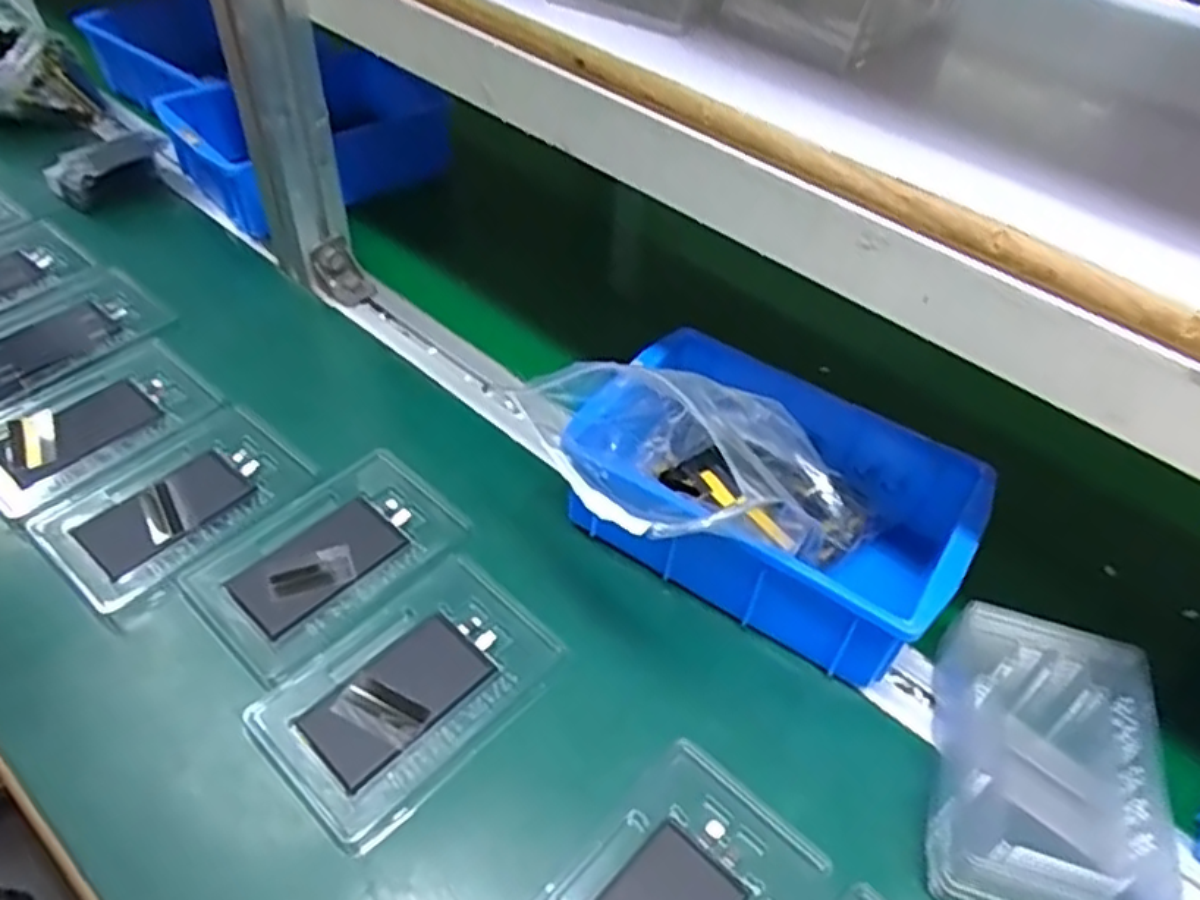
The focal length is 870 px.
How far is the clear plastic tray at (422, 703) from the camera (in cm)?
41.1
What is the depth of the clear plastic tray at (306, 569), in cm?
45.8
